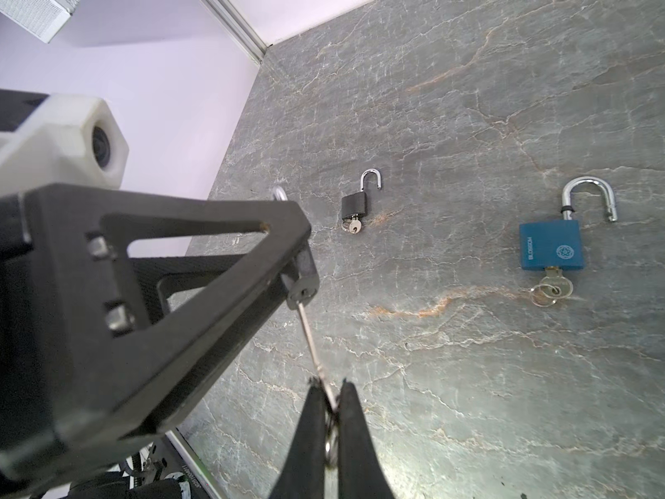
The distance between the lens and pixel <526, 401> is 21.1 cm.
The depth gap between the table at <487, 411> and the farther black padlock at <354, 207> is 11.9 cm.
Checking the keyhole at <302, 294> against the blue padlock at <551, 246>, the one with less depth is the keyhole.
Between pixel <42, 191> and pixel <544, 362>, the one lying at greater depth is pixel <544, 362>.
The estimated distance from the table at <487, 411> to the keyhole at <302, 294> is 19.6 cm.
